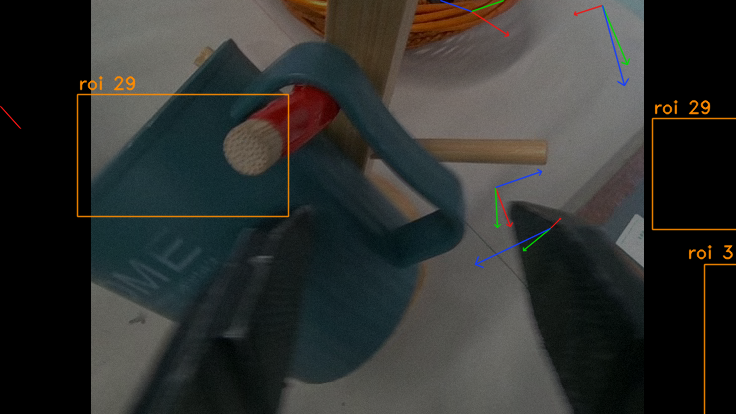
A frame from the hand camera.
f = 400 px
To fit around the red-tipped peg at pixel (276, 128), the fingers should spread 11mm.
